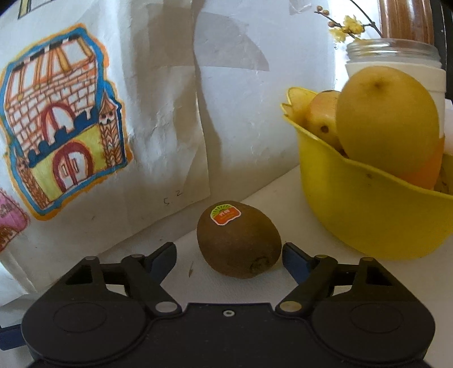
Teleop here, how wide is the stickered kiwi so I can set the jaws? Tell me briefly.
Answer: Something like 52 millimeters.
Where along the depth axis is the yellow bowl, counting from the camera? Tell me briefly.
Answer: It's roughly 106 millimeters from the lens.
camera to the stickered kiwi distance pls
Tell me briefly.
Answer: About 129 millimeters.
What is the Euclidean distance between the yellow bowl at (x=368, y=215) and the stickered kiwi at (x=239, y=239)? Tell me briefly.
Answer: About 81 millimeters, straight-line.
